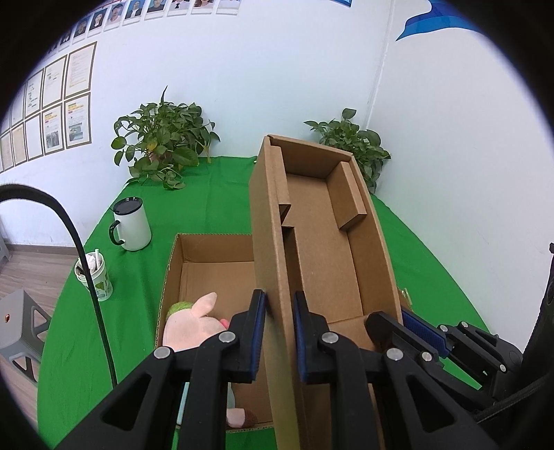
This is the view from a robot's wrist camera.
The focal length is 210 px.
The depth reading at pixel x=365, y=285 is 148 millimetres.
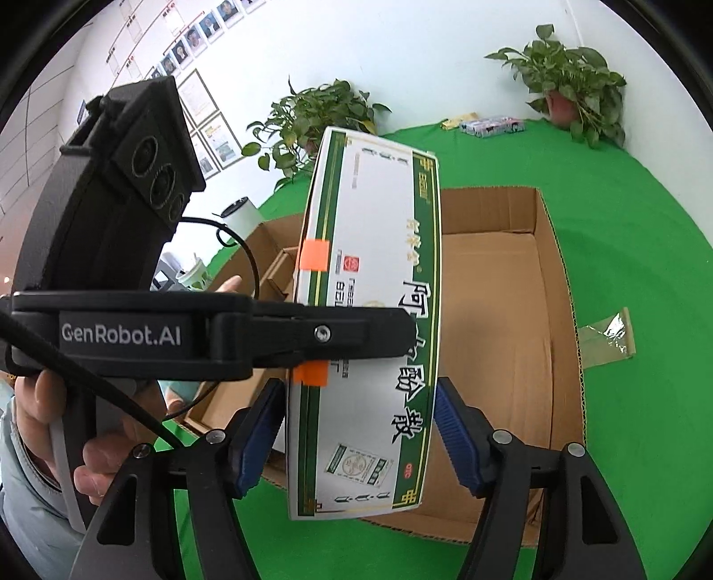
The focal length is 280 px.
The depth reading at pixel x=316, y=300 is 109 millimetres.
